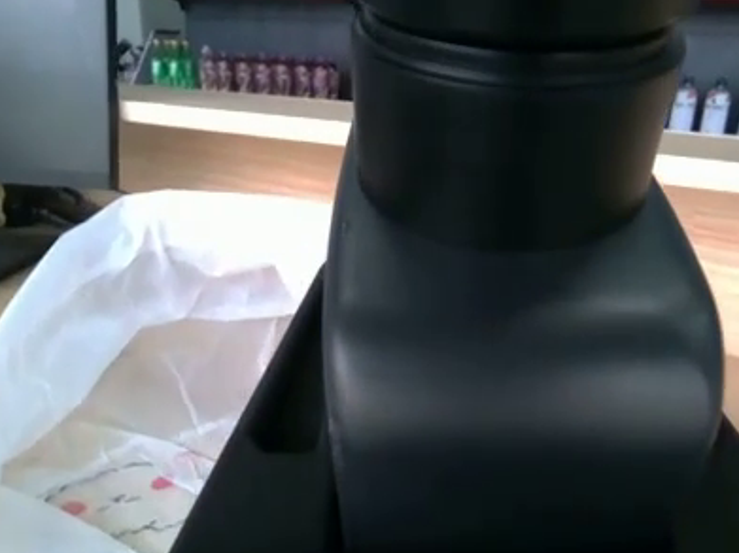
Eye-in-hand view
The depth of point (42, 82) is 57.2 cm.
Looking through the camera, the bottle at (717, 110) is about 173.1 cm away.
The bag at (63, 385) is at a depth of 40.1 cm.
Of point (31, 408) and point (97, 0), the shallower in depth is point (31, 408).
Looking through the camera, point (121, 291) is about 42.5 cm away.
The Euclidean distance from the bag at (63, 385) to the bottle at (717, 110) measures 187.3 cm.
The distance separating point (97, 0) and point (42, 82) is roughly 8.7 cm.
